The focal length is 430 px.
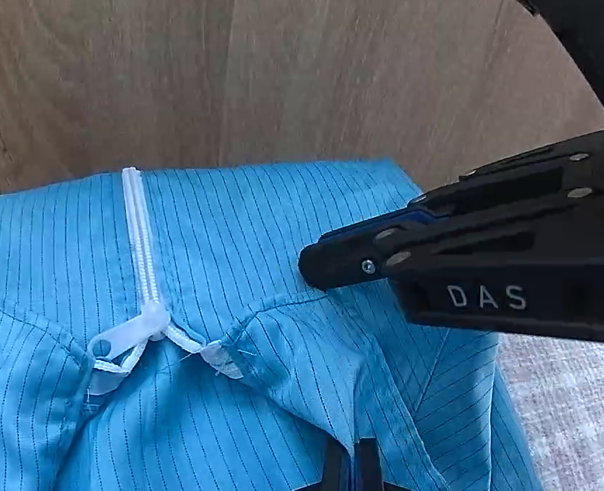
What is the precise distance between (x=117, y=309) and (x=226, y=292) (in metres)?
0.04

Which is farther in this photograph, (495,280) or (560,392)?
(560,392)

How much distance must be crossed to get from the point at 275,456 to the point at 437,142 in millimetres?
282

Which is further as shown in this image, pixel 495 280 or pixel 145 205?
pixel 145 205

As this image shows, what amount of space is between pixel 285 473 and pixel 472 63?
0.30 m

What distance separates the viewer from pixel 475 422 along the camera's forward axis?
128 mm

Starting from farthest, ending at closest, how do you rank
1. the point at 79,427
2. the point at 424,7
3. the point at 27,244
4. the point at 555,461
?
the point at 424,7 > the point at 555,461 > the point at 27,244 > the point at 79,427

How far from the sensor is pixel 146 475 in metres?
0.11

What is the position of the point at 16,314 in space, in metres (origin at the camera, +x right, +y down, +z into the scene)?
(-0.103, 0.018, 0.129)

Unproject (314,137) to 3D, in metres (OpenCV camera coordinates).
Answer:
(0.008, -0.079, 0.309)

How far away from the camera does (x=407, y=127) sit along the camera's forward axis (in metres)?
0.32

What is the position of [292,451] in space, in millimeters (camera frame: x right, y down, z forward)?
(-4, 62, 120)

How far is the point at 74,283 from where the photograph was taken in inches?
5.76

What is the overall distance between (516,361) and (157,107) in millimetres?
293

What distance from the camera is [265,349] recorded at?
0.14 metres

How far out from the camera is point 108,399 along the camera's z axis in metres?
0.12

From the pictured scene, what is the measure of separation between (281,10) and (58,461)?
0.851 ft

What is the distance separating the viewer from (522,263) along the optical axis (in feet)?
0.27

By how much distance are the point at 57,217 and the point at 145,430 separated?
0.341ft

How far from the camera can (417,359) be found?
143 mm

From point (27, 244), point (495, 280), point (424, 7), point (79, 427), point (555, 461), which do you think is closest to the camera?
point (495, 280)

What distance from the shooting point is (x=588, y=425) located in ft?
0.73

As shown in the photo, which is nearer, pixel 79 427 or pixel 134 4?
pixel 79 427
